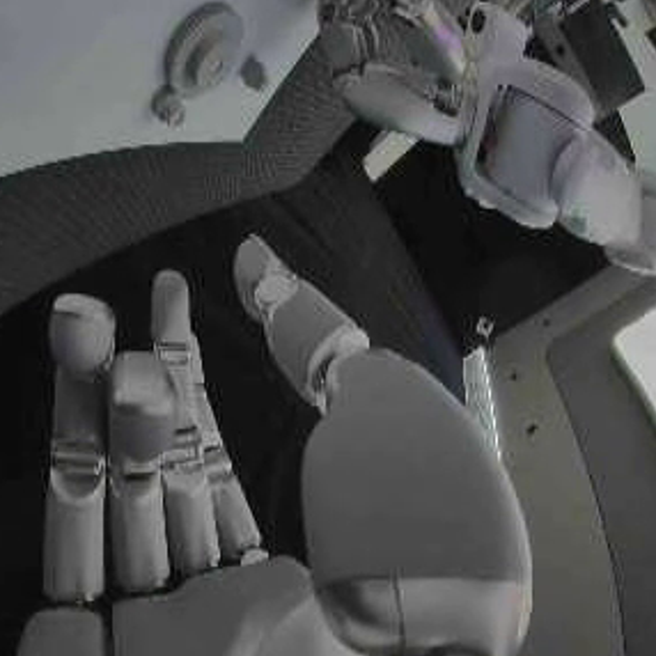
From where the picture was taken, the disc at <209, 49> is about 6.4 in away.
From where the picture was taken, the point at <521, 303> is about 91.1 in away.
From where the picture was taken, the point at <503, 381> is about 82.7 in away.
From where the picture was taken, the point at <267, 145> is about 16.8 in away.
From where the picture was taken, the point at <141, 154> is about 8.5 in away.
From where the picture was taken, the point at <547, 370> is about 72.7 in away.
